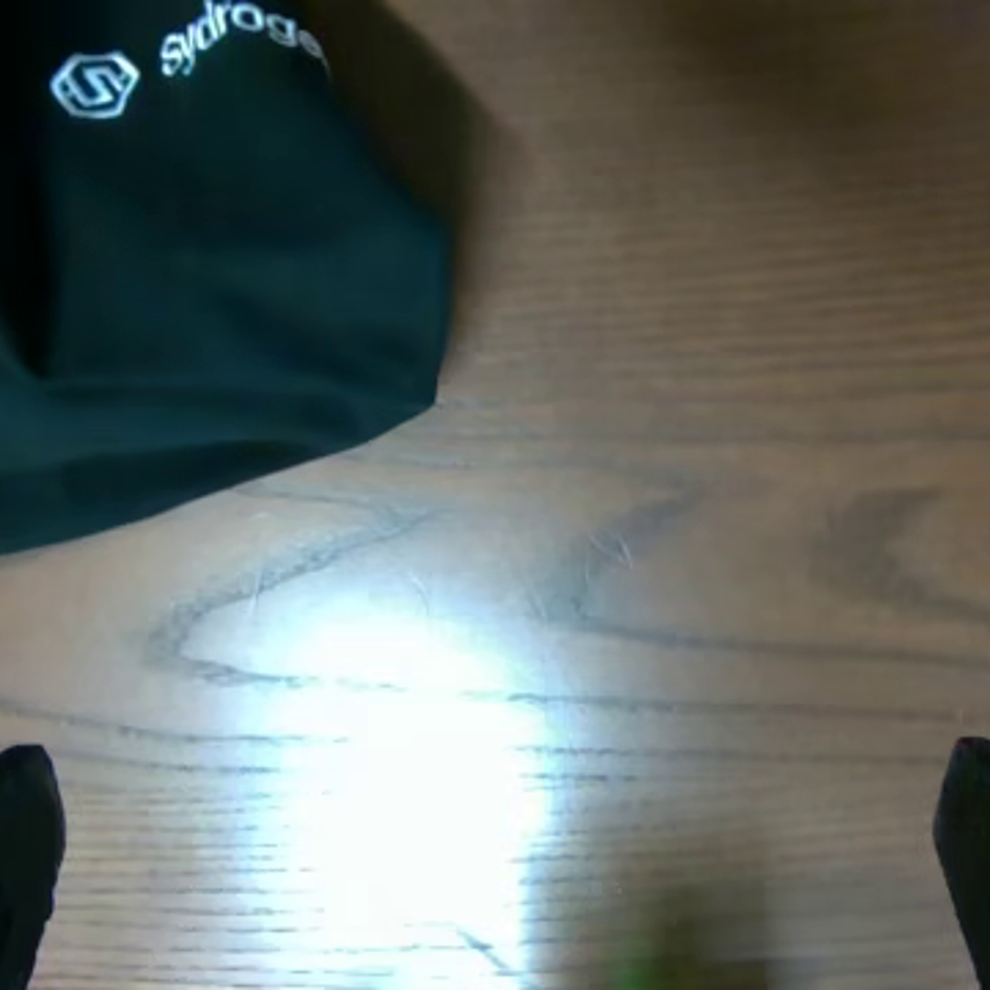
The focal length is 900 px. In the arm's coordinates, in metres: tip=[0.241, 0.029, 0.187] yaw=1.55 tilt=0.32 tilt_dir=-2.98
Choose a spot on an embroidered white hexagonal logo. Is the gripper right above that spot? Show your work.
Embroidered white hexagonal logo: pixel (94, 83)
Where the gripper would land: (530, 531)
Error right in the image ≈ -0.119 m
Error up in the image ≈ 0.128 m
Image right, in the arm's axes = (cos(yaw), sin(yaw)) = (cos(1.55), sin(1.55)) = (0.021, 1.000)
Image up, in the arm's axes = (-sin(yaw), cos(yaw)) = (-1.000, 0.021)
Move = error right · image right + error up · image up = -0.119 · (0.021, 1.000) + 0.128 · (-1.000, 0.021) = (-0.130, -0.116) m
New position = tip + move = (0.241, 0.029) + (-0.130, -0.116) = (0.111, -0.087) m
Distance to move = √((-0.130)² + (-0.116)²) = 0.174 m
Lined up (within 0.02 m)? 0.174 ≥ 0.02, so no
